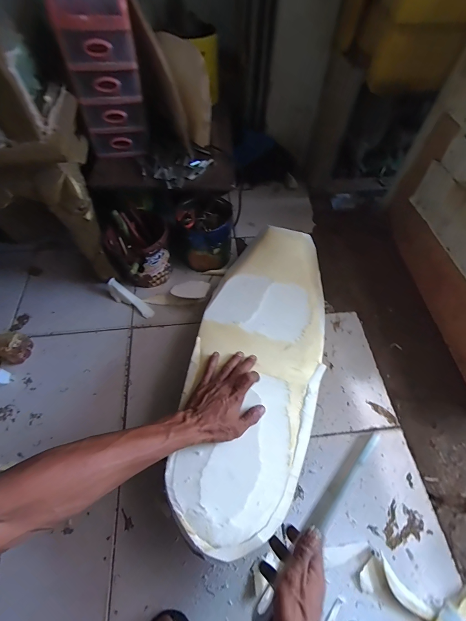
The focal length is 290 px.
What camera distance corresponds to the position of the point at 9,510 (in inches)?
11.37

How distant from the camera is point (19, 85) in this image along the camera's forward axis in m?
0.46

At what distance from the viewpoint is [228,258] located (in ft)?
2.79

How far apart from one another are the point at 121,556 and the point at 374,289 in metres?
0.85

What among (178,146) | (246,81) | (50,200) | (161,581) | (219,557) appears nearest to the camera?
(219,557)

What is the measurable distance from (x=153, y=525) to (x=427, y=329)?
783 mm

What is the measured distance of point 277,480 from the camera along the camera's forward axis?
0.45m

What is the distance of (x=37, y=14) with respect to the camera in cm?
60.6

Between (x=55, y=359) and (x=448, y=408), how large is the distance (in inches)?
35.91

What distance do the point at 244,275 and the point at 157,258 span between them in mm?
226

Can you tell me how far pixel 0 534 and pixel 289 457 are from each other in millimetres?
372

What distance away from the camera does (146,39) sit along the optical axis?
0.58 metres

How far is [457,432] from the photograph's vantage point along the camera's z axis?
2.076 ft

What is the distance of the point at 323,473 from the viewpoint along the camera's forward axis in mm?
579

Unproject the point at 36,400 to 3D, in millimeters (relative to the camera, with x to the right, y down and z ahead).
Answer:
(-424, 193, 622)

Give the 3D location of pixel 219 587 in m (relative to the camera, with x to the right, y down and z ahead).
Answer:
(-0.022, 0.463, 0.482)

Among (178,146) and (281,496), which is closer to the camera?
(281,496)

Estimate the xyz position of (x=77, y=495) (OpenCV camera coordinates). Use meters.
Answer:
(-0.179, 0.213, 0.331)

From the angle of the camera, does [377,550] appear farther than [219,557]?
Yes

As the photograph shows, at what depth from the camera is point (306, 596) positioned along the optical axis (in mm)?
347

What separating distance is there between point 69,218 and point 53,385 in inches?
14.26

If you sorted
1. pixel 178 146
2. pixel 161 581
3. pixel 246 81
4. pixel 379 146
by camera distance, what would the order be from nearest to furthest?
pixel 161 581
pixel 178 146
pixel 246 81
pixel 379 146
